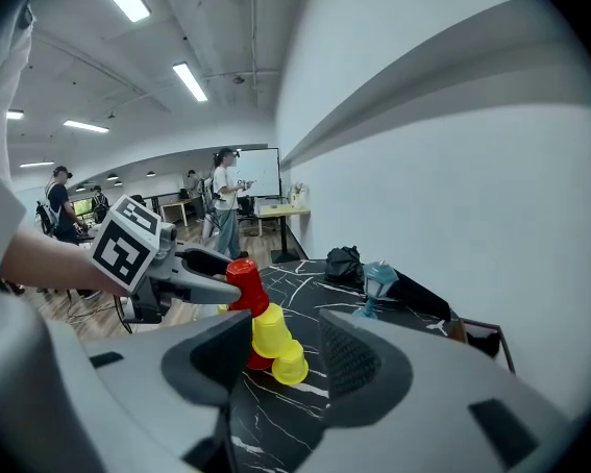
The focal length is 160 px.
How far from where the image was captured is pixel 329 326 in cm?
8.5

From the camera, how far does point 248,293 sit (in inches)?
8.46

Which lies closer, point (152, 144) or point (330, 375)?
point (330, 375)

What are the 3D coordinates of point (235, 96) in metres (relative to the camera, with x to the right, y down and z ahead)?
(-1.304, -3.153, 2.667)

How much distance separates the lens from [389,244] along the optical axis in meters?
0.704

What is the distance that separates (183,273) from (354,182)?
3.277 ft

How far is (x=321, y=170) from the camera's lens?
1410mm

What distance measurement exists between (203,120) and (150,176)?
2.528 metres

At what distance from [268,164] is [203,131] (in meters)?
2.106

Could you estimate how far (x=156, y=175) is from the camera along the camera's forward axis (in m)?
3.597

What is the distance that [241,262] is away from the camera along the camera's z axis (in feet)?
0.773

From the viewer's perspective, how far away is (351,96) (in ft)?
1.837

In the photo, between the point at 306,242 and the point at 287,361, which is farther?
the point at 306,242

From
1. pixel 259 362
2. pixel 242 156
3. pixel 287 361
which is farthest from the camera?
pixel 242 156

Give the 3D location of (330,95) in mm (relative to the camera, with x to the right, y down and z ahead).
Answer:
(214, -803, 712)

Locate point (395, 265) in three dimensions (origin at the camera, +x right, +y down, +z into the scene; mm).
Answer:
(468, 133, 669)

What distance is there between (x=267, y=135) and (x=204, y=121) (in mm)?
1589

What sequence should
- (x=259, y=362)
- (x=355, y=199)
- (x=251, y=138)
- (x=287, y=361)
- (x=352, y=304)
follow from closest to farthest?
(x=287, y=361) → (x=259, y=362) → (x=352, y=304) → (x=355, y=199) → (x=251, y=138)

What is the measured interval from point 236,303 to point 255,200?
294.5cm

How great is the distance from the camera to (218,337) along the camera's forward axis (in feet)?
0.207

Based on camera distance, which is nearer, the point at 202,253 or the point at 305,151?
the point at 202,253

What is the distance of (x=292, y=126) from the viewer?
1.677 metres

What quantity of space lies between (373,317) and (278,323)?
0.922 feet
